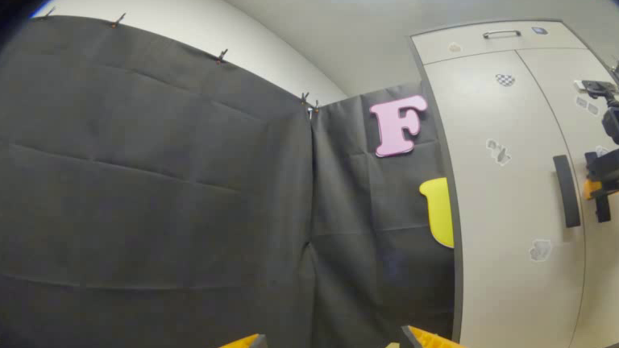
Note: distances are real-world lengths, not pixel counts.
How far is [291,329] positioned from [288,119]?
1148mm

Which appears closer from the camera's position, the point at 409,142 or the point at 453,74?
the point at 453,74

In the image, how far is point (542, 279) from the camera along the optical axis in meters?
0.283

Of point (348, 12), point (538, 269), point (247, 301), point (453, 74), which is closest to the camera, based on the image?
point (538, 269)

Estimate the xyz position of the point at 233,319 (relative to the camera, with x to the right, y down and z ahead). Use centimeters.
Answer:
(-27.9, 55.9, 73.3)

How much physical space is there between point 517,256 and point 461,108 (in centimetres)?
37.3

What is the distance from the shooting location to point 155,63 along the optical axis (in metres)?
0.727

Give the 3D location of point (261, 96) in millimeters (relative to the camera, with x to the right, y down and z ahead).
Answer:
(-237, -436, 1200)

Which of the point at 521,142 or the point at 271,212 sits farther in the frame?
the point at 271,212

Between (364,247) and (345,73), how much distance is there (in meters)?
2.380

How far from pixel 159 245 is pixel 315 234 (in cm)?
75.0

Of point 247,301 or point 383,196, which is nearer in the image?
point 247,301

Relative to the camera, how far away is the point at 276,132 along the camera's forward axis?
48.09 inches

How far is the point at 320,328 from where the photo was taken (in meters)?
1.037

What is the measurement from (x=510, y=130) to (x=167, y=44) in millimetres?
1131

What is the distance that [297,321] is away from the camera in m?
0.948

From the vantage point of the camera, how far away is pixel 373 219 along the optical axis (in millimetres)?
1113

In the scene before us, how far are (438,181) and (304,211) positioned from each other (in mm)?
638

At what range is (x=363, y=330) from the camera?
96.5 cm

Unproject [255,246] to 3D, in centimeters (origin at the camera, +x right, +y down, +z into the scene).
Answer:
(-20.8, 30.5, 92.6)

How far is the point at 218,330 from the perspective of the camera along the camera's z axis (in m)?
0.671

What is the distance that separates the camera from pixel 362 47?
229.4 cm

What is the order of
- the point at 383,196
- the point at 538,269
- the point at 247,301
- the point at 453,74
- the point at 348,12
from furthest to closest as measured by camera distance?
the point at 348,12 → the point at 383,196 → the point at 247,301 → the point at 453,74 → the point at 538,269
